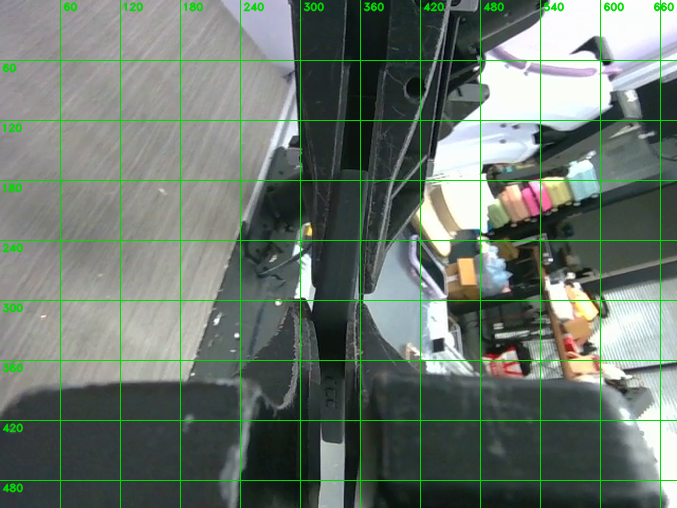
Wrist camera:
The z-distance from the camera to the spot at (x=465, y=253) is 3.5 m.
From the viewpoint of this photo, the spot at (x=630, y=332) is 3.7 m away.
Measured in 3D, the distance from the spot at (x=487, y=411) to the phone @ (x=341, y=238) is 0.1 m.
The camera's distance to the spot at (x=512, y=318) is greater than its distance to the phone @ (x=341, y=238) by 3.7 m.
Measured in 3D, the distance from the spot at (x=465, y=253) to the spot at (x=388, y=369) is 3.6 m.
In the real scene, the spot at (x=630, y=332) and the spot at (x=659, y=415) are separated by 0.7 m, point to point.
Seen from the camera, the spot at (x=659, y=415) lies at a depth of 3.4 m.
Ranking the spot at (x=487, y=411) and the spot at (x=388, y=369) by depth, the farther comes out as the spot at (x=388, y=369).
